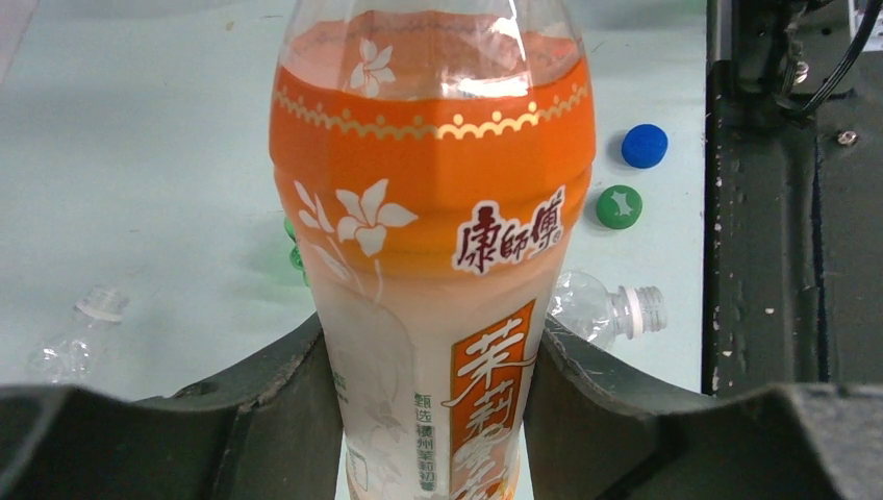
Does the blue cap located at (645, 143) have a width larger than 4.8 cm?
nope

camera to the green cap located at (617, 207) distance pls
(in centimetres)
Its depth is about 30.8 cm.

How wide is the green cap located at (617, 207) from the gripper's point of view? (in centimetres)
Around 3.0 cm across.

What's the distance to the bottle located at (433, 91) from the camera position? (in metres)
About 0.061 m from the camera.

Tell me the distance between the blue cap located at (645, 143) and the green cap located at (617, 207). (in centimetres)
Somewhere around 5.3 cm.

